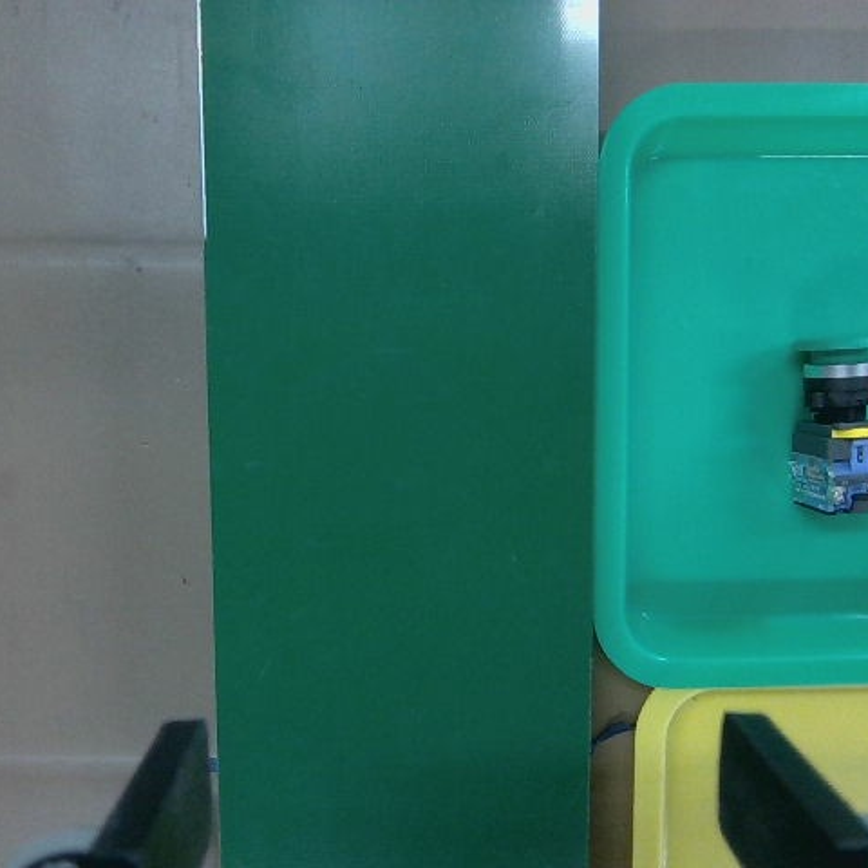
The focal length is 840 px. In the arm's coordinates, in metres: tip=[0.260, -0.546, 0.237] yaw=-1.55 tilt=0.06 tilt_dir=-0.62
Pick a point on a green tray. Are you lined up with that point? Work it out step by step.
Green tray: pixel (778, 217)
Spot straight below the gripper: (416, 563)
Offset right in the picture ≈ 0.173 m
Offset up in the picture ≈ 0.144 m
Picture right, in the arm's axes = (cos(yaw), sin(yaw)) = (cos(-1.55), sin(-1.55)) = (0.021, -1.000)
Picture up, in the arm's axes = (-sin(yaw), cos(yaw)) = (1.000, 0.021)
Move = offset right × picture right + offset up × picture up = 0.173 × (0.021, -1.000) + 0.144 × (1.000, 0.021) = (0.148, -0.170) m
Goal = tip + move = (0.260, -0.546) + (0.148, -0.170) = (0.408, -0.716) m
Length of the move = √(0.148² + (-0.170)²) = 0.225 m
Lined up (within 0.02 m)? 0.225 ≥ 0.02, so no
